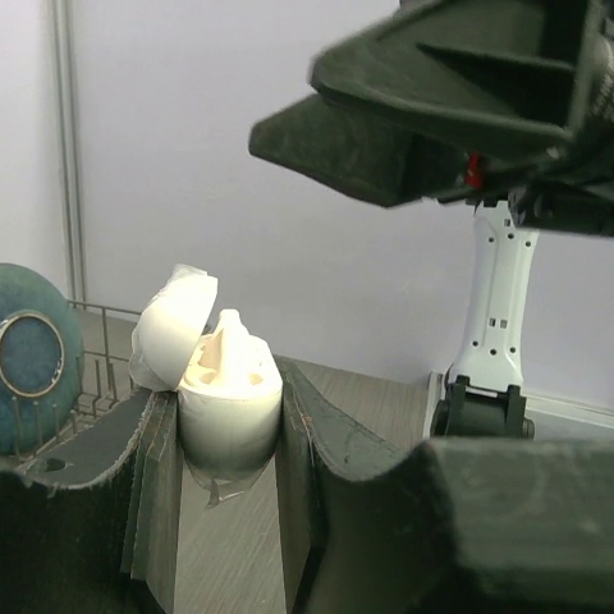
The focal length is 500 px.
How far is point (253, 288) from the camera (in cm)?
88.5
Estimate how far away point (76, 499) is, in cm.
4.8
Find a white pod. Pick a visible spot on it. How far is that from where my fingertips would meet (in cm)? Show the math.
Where the fingertips would meet: pixel (229, 371), depth ≈ 14.9 cm
White pod: pixel (232, 380), depth ≈ 10.9 cm
Ahead = object depth - fingertip depth = 10.9 - 14.9 = -4.0 cm
Right of the fingertips ≈ 0.1 cm
Down from the fingertips ≈ -0.3 cm
Total distance = sqrt(ahead^2 + right^2 + down^2) = sqrt((-4.0)^2 + 0.1^2 + (-0.3)^2) = 4.0 cm
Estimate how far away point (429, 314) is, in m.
0.786
